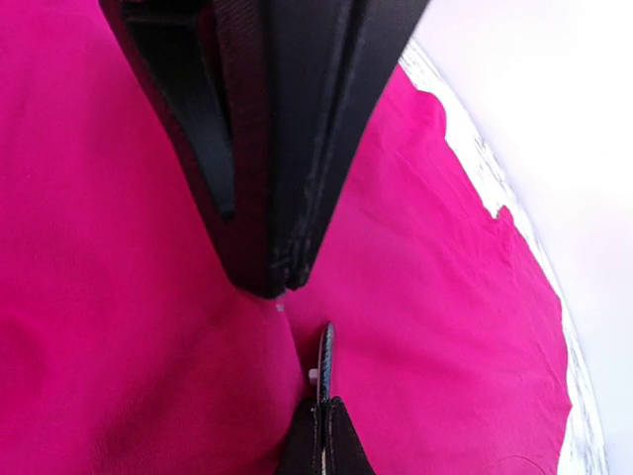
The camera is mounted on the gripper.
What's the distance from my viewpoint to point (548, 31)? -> About 40.3 centimetres.
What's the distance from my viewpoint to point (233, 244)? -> About 6.1 centimetres.
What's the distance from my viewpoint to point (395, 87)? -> About 32.6 centimetres.
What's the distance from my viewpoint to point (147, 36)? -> About 5.1 centimetres.
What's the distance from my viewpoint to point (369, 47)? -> About 3.9 centimetres.
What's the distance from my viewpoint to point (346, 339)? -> About 13.3 centimetres.
